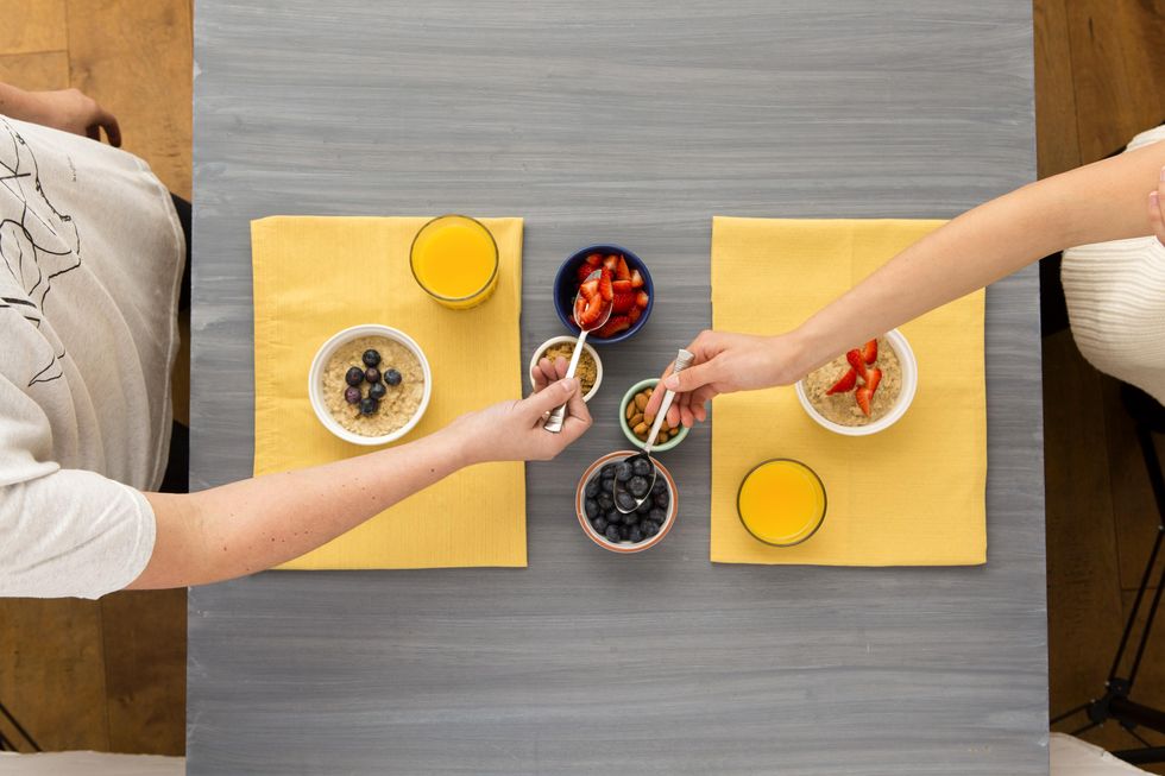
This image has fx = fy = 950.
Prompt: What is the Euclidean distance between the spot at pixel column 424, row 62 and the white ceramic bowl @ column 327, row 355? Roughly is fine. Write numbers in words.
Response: thirty-eight centimetres

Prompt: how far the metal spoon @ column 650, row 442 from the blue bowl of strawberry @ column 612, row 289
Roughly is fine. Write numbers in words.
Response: eighteen centimetres

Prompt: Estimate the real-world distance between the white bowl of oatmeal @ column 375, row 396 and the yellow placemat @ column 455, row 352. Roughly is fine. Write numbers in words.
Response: eleven centimetres

